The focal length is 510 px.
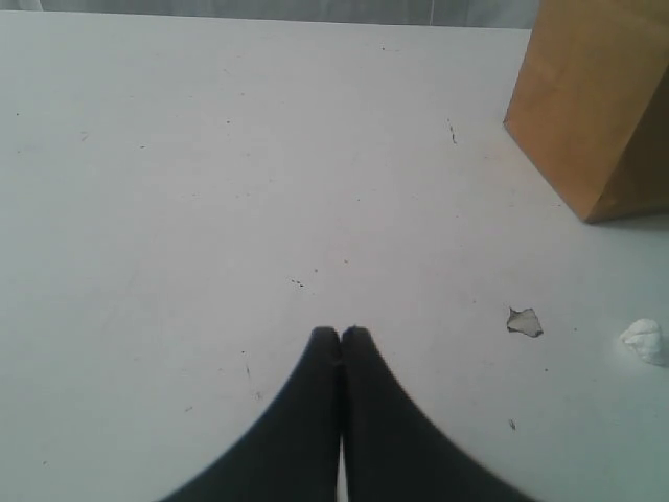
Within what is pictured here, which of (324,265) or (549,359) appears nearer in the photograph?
(549,359)

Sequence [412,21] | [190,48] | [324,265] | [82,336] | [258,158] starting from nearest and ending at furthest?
[82,336], [324,265], [258,158], [190,48], [412,21]

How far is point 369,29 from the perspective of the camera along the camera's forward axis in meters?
0.669

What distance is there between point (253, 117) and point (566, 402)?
1.150ft

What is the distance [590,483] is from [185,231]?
0.276m

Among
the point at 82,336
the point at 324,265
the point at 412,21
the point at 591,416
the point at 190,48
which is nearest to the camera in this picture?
the point at 591,416

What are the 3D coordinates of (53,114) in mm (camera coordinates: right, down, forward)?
(-256, -103, 476)

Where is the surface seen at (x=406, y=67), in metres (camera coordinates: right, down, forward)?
(0.082, -0.181, 0.584)

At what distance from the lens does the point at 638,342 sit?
0.944 ft

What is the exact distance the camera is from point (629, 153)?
0.336 m

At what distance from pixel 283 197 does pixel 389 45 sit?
328 millimetres

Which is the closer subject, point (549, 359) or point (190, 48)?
point (549, 359)

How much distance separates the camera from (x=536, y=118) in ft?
1.387

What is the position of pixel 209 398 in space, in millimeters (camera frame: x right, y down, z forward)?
(-63, 87, 263)

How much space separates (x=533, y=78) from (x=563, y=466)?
0.299 m

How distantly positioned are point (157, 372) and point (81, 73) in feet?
1.301

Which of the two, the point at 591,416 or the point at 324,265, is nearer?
the point at 591,416

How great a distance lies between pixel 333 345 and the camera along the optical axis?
10.5 cm

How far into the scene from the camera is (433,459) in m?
0.068

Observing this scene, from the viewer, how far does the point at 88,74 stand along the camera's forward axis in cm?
54.1

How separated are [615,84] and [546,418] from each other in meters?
0.212

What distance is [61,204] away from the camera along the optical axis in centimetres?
37.8

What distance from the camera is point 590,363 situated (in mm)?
287
